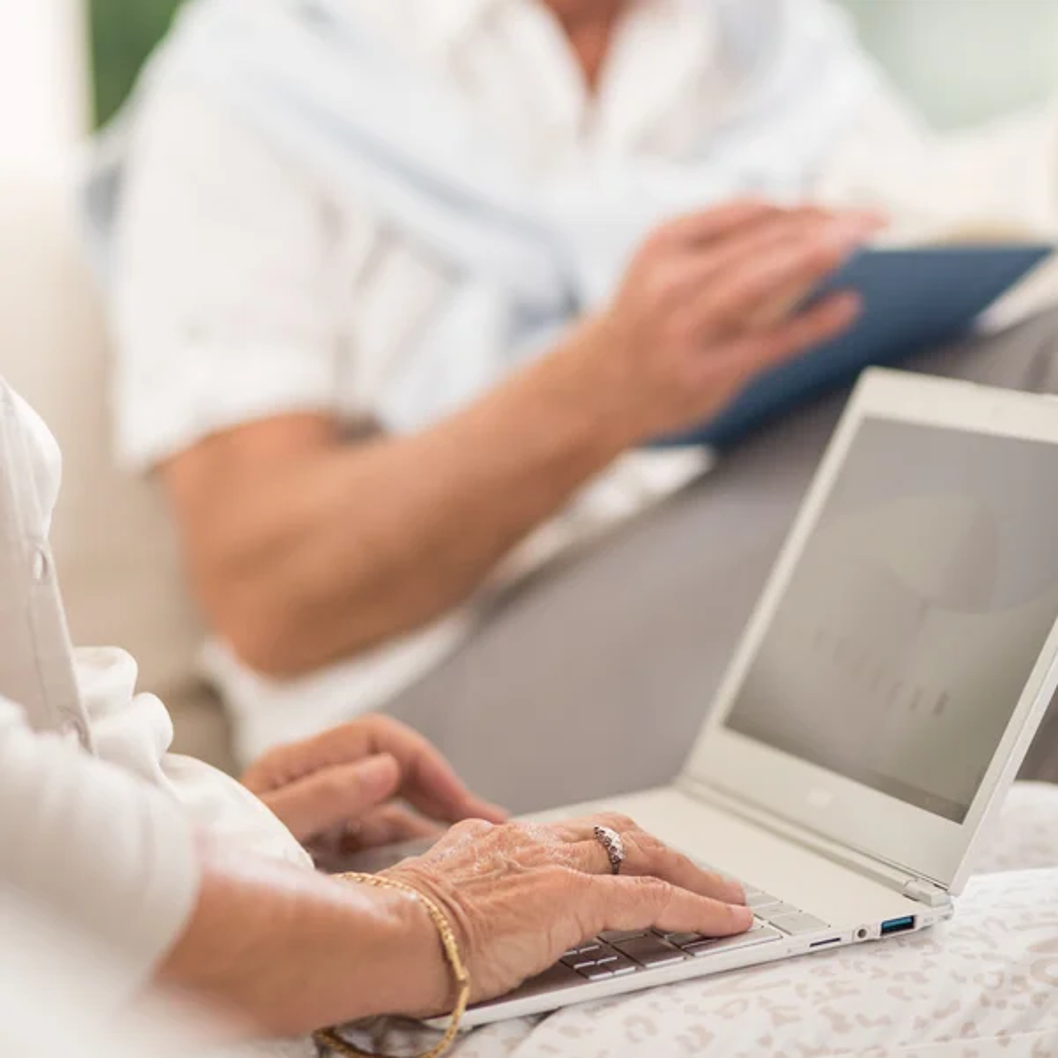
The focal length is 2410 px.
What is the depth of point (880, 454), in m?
1.284
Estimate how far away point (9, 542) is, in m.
0.999
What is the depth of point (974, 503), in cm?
120.1
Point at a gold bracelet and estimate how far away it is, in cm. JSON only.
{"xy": [448, 953], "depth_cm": 100.5}
